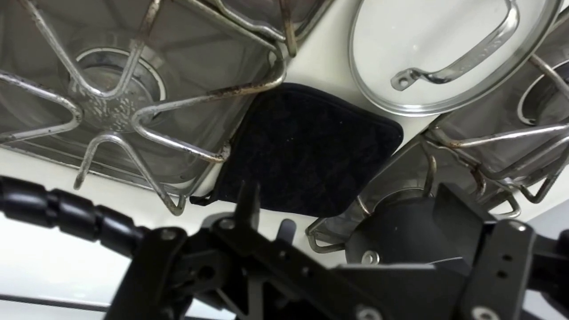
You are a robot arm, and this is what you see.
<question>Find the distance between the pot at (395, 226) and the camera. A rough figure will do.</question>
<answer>36 centimeters.</answer>
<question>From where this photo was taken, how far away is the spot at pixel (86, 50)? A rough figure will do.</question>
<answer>26 centimeters.</answer>
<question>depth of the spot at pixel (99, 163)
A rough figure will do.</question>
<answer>34 centimeters.</answer>
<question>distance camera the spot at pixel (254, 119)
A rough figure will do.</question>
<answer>30 centimeters.</answer>
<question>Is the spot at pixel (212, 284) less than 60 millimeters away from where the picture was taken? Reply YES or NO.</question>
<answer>NO.</answer>
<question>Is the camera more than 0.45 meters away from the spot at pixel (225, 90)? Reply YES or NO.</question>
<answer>NO.</answer>
